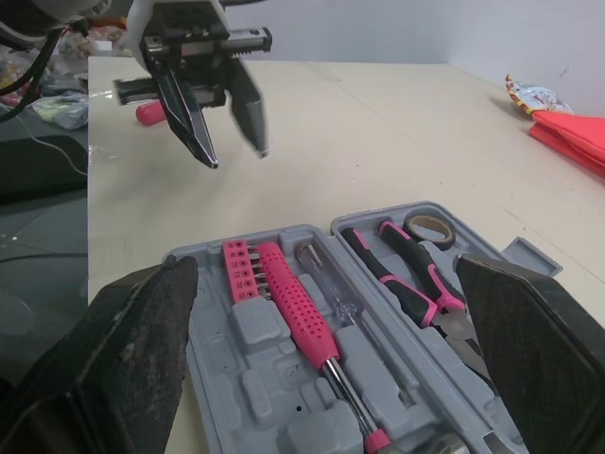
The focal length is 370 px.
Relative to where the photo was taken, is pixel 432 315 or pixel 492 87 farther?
pixel 492 87

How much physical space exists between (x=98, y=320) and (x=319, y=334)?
0.16 m

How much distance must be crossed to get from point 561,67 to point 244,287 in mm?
765

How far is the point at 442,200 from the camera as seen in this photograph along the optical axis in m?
0.39

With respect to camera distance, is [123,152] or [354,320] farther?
[123,152]

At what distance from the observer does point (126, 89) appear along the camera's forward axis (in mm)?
231

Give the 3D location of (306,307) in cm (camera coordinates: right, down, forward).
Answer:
(0.1, 5.0, 22.7)

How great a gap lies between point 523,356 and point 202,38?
22.8 cm

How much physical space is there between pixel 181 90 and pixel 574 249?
37.3cm

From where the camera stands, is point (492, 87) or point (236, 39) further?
point (492, 87)

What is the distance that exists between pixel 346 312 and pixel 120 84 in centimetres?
20.4

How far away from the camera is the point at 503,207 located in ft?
1.30

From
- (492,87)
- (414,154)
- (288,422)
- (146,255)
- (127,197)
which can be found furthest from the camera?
(492,87)

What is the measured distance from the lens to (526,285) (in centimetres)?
7.1

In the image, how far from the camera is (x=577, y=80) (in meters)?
0.67

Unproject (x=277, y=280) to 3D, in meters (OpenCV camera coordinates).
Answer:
(-0.019, 0.036, 0.244)

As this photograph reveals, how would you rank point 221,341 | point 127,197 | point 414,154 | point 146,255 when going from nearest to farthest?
point 221,341 < point 146,255 < point 127,197 < point 414,154

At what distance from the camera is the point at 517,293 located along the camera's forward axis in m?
0.07

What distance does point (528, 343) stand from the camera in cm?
6.9

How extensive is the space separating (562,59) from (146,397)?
0.87 m

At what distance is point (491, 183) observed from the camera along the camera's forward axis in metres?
0.44

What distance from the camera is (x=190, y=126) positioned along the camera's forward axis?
0.21 m

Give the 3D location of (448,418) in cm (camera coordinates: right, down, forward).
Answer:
(7.3, 9.8, 18.6)
